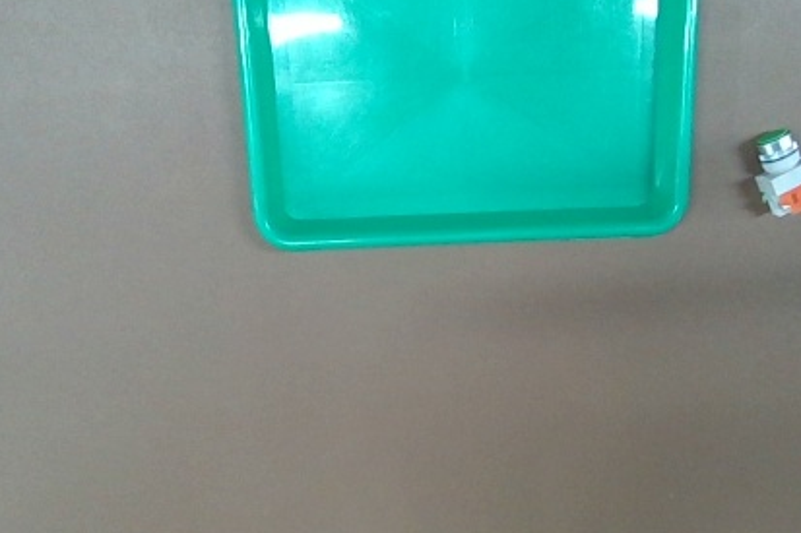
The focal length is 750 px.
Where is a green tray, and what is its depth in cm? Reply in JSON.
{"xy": [462, 64], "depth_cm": 57.5}
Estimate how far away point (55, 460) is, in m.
0.661
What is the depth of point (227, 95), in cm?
57.9
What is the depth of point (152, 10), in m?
0.560
